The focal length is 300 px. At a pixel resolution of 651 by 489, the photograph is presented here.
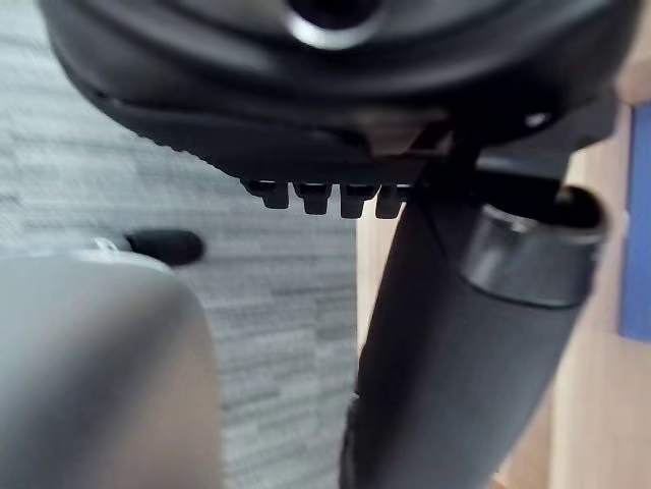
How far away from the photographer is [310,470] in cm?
72.5

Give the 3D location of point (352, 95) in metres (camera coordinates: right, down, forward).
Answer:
(0.002, -0.022, 0.040)

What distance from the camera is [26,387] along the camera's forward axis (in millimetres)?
130

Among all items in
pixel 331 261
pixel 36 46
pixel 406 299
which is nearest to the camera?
pixel 406 299

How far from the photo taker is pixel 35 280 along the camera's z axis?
170mm

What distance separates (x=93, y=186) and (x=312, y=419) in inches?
25.04

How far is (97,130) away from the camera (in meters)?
0.476

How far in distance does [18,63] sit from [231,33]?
0.648m

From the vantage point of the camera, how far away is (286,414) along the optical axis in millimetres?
682

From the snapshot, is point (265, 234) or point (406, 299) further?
point (265, 234)

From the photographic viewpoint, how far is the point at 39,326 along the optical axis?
0.152 m

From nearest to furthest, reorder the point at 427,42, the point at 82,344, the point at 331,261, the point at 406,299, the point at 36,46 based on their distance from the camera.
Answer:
the point at 427,42 < the point at 406,299 < the point at 82,344 < the point at 36,46 < the point at 331,261

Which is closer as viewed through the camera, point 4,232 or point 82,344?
point 82,344

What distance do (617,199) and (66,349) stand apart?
564 mm

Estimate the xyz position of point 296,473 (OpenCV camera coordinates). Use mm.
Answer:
(-99, 495, 706)

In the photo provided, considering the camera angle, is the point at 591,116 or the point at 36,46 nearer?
the point at 591,116

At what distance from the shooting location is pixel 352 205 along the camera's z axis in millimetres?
108

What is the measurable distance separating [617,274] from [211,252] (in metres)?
0.642

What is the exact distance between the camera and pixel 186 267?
0.559m

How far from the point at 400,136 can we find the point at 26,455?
175mm

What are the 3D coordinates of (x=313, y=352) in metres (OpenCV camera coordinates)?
(-0.058, 0.216, 0.704)

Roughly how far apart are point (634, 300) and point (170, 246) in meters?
0.711

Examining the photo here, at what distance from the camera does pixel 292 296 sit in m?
0.666
